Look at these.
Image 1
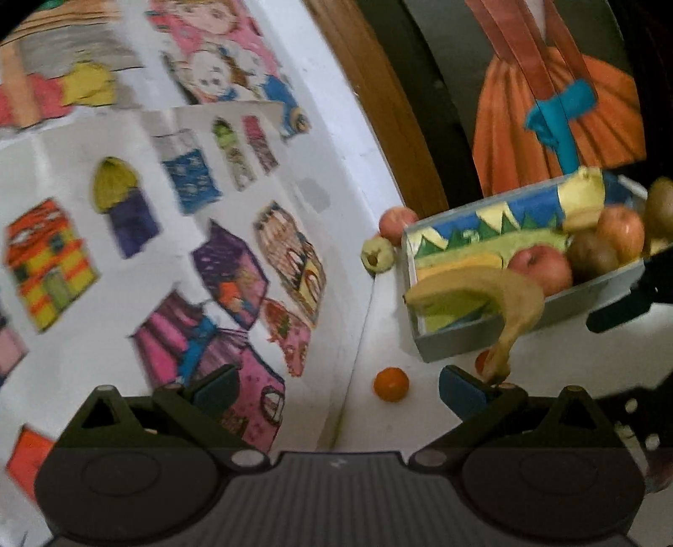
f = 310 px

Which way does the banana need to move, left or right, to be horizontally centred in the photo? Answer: left
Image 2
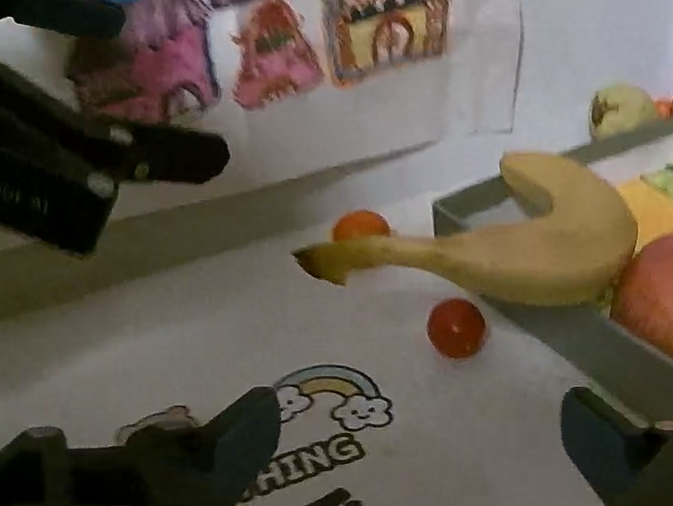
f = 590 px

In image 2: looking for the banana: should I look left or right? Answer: right
